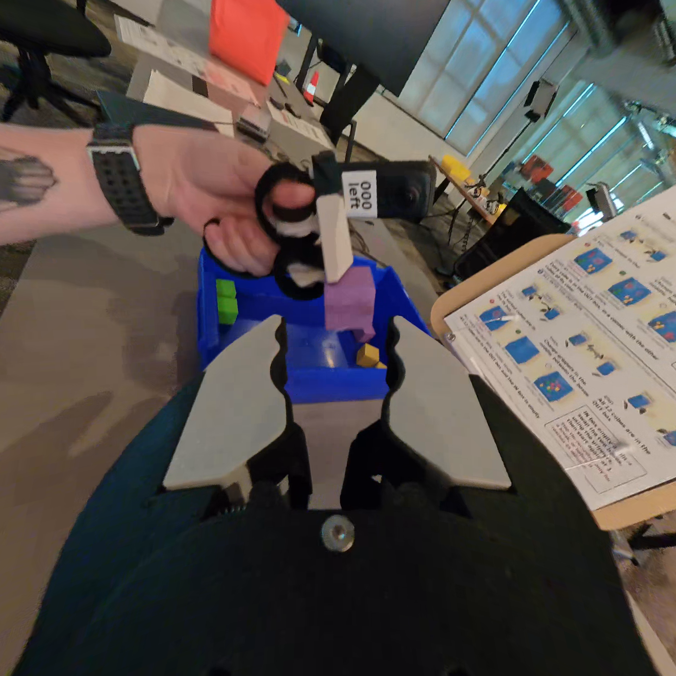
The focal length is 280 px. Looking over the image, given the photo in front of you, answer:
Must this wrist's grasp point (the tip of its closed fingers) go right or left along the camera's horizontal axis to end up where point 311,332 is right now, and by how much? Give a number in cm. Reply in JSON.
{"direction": "left", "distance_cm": 4.2}

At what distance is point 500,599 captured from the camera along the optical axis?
0.04 meters

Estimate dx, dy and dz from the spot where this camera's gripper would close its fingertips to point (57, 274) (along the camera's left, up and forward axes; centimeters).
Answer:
(30.4, 6.0, 16.3)

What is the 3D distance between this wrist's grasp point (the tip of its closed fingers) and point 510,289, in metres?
0.38

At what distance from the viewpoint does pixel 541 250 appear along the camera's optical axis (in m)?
0.42

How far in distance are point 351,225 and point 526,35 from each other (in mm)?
6364

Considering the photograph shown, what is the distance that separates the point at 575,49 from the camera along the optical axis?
443.5 centimetres

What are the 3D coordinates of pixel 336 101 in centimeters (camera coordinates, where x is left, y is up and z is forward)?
(0.9, 171.4, 205.3)

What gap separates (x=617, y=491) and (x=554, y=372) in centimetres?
13.7

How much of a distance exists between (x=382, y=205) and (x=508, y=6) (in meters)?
6.47

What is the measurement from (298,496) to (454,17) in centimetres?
618.3

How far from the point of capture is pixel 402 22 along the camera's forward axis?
2723 mm

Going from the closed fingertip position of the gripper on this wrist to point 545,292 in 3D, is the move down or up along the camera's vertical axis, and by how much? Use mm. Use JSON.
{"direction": "up", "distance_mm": 56}

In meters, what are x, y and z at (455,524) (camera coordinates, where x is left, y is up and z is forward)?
(-0.021, -0.034, 0.051)

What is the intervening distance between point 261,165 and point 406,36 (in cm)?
396.7

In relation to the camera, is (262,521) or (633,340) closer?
(262,521)

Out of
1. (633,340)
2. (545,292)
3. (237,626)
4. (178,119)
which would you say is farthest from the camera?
(178,119)

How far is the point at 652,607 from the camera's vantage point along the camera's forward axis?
1464mm

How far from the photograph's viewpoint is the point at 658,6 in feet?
10.92

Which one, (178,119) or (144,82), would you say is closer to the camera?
(178,119)

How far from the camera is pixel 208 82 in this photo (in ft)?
3.39

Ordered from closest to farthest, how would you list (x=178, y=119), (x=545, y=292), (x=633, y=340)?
(x=633, y=340) → (x=545, y=292) → (x=178, y=119)

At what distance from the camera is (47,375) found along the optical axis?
24.9 centimetres

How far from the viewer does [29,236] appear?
23.5 centimetres

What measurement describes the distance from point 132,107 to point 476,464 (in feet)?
2.99

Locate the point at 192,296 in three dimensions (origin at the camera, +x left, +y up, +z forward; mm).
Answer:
(193, 56, 377)

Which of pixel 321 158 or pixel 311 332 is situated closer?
pixel 321 158
